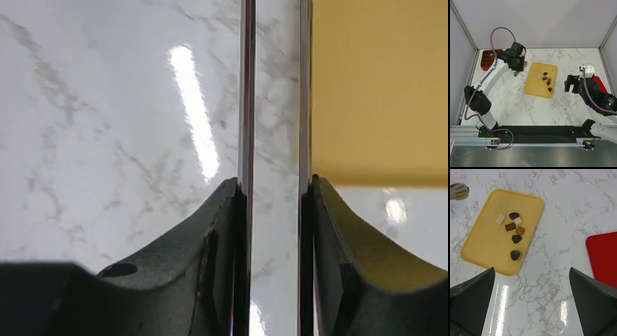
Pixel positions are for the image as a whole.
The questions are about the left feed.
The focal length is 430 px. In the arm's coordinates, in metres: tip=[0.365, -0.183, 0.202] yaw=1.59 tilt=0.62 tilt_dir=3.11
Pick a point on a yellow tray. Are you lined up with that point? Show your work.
Yellow tray: at (404, 76)
Going straight down, the gripper lands at: (268, 92)
Offset right in the image ≈ 0.106 m
Offset up in the image ≈ 0.011 m
Image right, in the arm's axes = (cos(yaw), sin(yaw)) = (cos(1.59), sin(1.59)) = (-0.019, 1.000)
Image up, in the arm's axes = (-sin(yaw), cos(yaw)) = (-1.000, -0.019)
Move = offset right × image right + offset up × image up = 0.106 × (-0.019, 1.000) + 0.011 × (-1.000, -0.019) = (-0.013, 0.106) m
Goal = tip + move = (0.365, -0.183) + (-0.013, 0.106) = (0.352, -0.077) m
Length of the move = √((-0.013)² + 0.106²) = 0.107 m
Lined up (within 0.02 m)? 0.107 ≥ 0.02, so no
